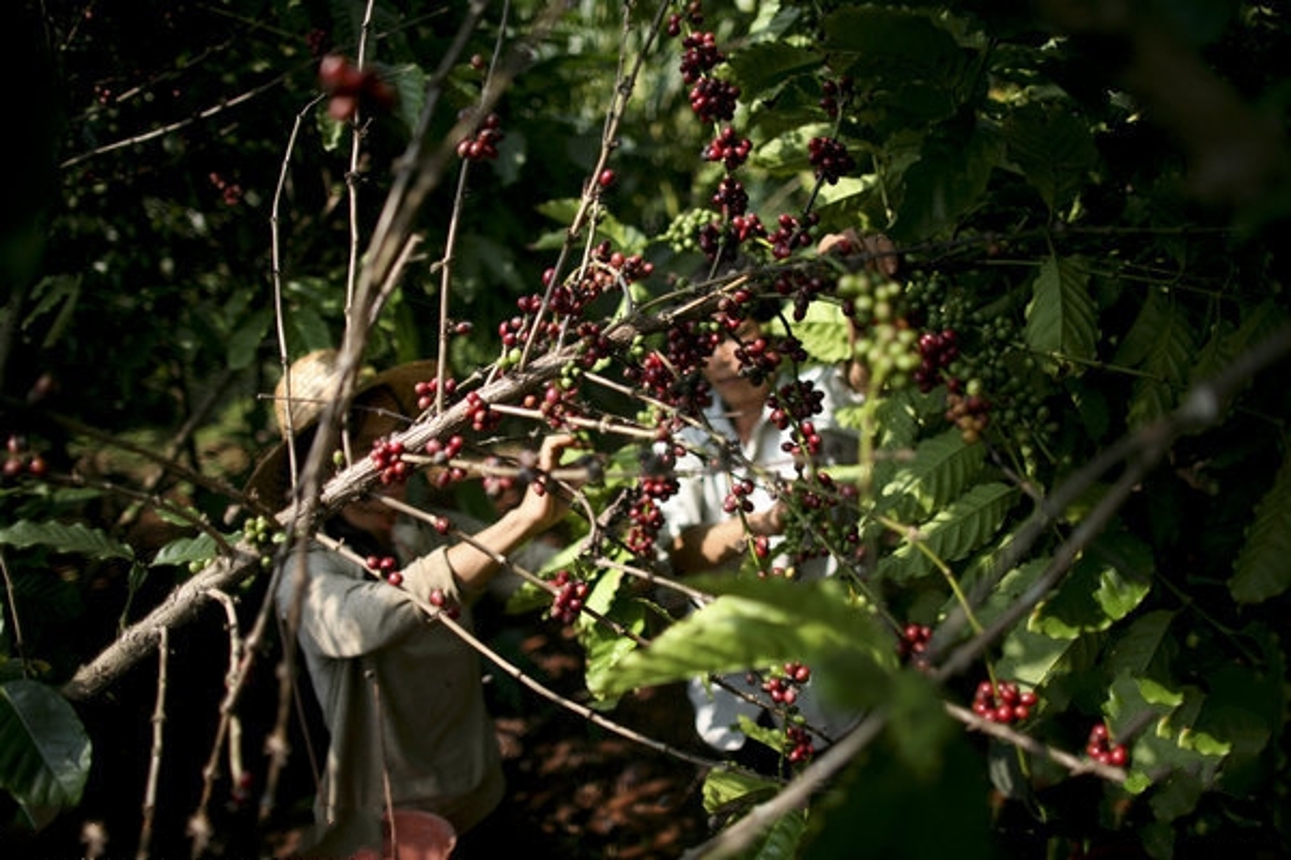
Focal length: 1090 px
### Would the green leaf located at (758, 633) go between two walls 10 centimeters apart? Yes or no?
Yes

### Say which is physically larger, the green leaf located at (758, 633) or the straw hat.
The straw hat

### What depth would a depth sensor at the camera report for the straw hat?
About 138.7 centimeters

